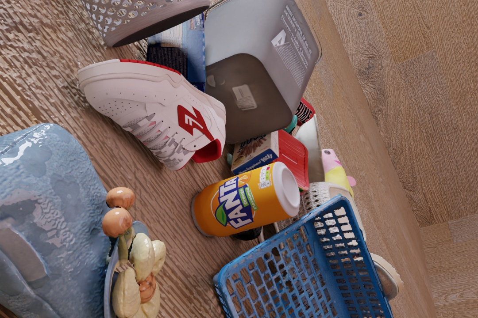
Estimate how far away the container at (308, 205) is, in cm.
81.4
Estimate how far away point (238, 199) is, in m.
0.535
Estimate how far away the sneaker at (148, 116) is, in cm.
51.8
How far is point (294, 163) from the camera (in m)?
0.729
